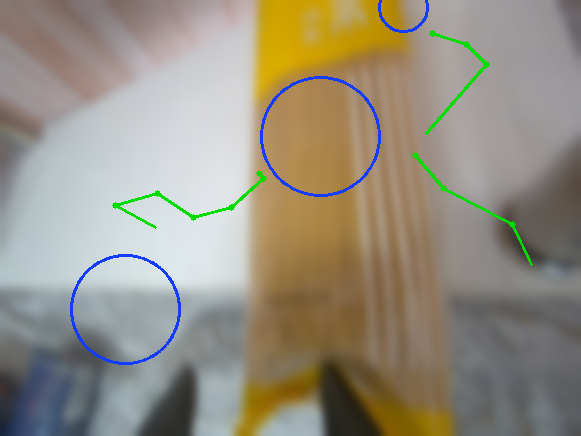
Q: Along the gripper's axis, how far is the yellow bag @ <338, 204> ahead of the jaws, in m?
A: Around 0.03 meters.
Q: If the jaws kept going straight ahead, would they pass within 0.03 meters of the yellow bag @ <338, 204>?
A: No.
